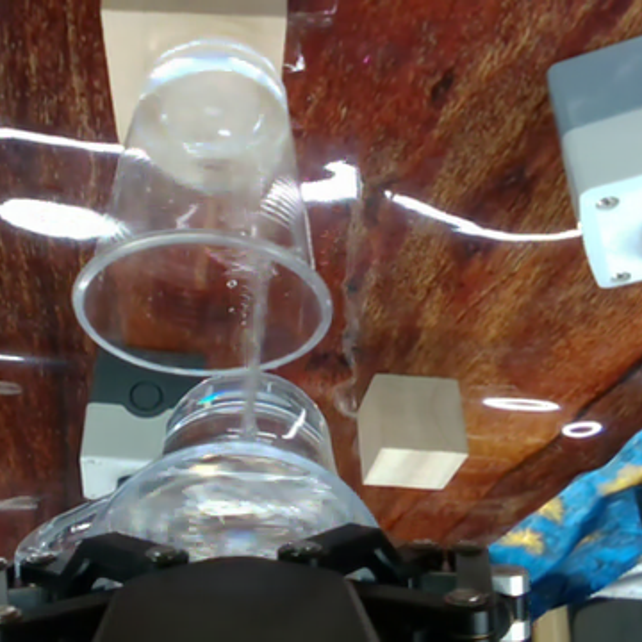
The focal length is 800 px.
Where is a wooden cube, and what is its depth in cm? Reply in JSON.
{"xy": [412, 421], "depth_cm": 55.4}
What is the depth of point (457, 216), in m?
0.427
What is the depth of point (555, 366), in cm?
55.7
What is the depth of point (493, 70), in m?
0.345
